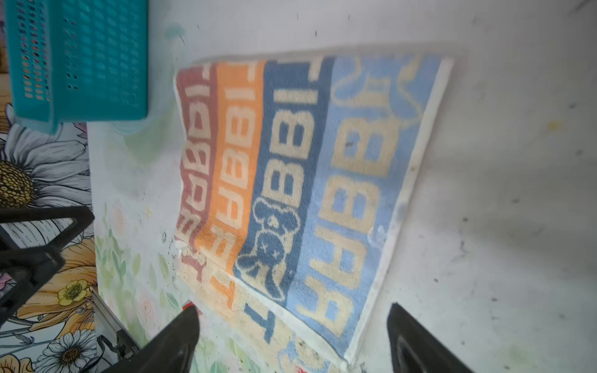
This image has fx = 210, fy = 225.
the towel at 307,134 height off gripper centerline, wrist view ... Up 2in.
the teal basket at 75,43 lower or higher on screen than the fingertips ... Higher.
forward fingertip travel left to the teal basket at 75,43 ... 9in.
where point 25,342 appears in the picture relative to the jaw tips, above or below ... Below.
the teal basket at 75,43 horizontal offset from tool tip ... Left 9in.
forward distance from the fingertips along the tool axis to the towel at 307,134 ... 4in.
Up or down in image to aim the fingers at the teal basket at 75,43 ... Up.
